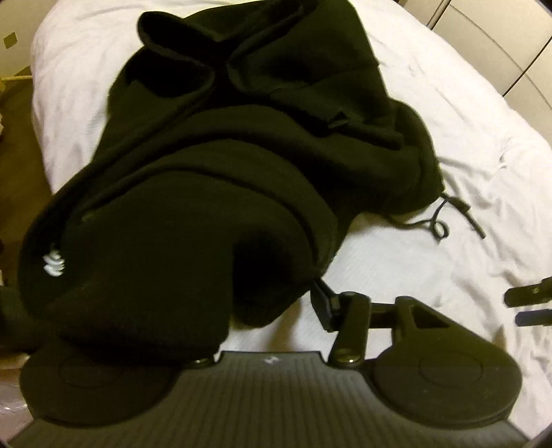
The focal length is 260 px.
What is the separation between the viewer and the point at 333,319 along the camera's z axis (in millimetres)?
97

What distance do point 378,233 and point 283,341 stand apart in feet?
0.43

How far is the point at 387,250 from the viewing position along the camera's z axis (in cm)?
22.5

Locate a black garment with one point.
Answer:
[220,145]

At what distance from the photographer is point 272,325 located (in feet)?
0.58

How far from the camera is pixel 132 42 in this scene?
0.28m

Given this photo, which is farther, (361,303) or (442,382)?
(361,303)

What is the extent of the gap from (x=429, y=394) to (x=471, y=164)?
1.615ft

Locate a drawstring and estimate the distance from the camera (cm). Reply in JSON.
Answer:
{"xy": [434, 222], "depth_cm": 25.7}

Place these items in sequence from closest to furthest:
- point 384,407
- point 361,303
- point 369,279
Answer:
point 384,407
point 361,303
point 369,279

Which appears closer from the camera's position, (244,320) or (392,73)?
(244,320)

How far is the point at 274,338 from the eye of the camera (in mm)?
172

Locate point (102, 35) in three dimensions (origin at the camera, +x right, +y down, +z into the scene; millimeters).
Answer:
(-292, -318, 280)

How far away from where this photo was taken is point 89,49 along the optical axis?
259 millimetres

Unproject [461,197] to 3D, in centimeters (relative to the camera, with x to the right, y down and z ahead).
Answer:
(29.7, -3.4, 32.1)

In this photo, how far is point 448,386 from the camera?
3.9 centimetres

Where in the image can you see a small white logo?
(54, 264)

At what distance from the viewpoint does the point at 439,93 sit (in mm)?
459

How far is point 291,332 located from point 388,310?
0.349 feet

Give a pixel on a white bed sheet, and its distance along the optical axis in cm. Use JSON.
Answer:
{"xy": [474, 178], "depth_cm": 35.1}

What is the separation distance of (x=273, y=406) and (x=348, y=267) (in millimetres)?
175
